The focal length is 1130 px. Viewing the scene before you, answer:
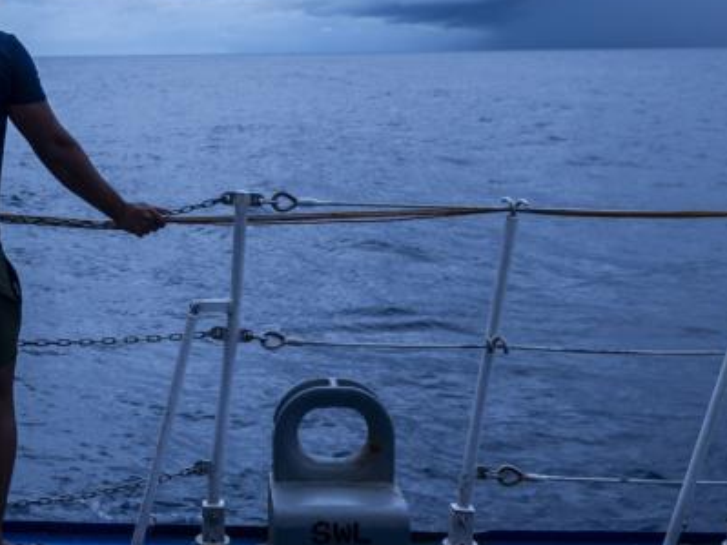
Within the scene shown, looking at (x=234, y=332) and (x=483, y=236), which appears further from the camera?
(x=483, y=236)

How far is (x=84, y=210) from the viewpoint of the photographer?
22295 millimetres

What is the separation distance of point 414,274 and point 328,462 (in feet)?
45.6

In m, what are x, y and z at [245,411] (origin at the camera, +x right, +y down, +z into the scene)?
(-1.11, 1.28, 10.57)

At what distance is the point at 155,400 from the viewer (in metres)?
11.1

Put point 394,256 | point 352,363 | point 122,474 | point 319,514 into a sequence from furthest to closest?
point 394,256, point 352,363, point 122,474, point 319,514

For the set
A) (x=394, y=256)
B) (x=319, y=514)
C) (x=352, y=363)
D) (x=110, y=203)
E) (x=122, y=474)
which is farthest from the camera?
(x=394, y=256)

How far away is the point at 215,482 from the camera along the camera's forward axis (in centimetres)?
329

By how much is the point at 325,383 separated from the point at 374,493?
333 mm

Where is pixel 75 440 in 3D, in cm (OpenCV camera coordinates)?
(-256, 149, 993)

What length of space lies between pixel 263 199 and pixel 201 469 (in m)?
0.89

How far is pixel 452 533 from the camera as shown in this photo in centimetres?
350

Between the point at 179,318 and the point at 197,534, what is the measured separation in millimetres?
11292

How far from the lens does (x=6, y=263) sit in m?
2.65

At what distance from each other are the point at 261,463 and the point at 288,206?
20.7ft

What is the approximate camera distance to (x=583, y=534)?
12.0 ft

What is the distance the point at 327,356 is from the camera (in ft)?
42.0

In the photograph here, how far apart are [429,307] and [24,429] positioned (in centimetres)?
645

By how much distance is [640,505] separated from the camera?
351 inches

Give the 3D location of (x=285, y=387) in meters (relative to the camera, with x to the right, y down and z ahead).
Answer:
(-0.80, 1.13, 11.33)

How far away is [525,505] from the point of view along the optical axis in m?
8.74

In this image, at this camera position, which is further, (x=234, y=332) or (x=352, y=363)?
(x=352, y=363)

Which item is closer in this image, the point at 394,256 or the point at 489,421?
the point at 489,421
